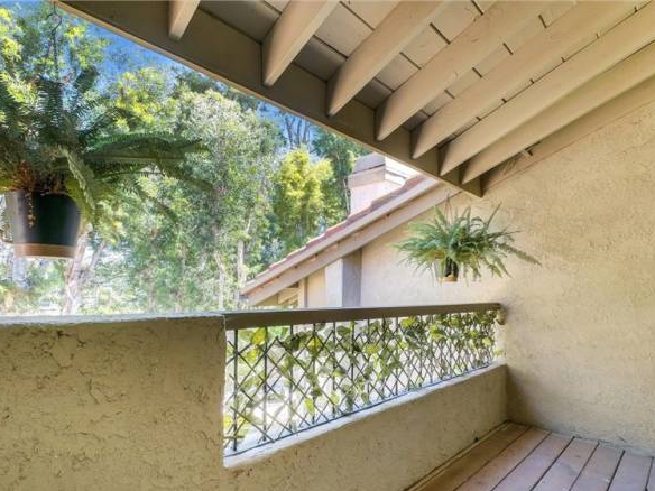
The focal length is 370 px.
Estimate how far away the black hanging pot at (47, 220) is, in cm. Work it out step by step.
Endpoints: (5, 218), (80, 218)
True size: about 20.4 cm
Size in pixels = 80 - 5 = 75 px
Depth = focal length * true size / size in pixels = 370 * 20.4 / 75 = 100.6 cm
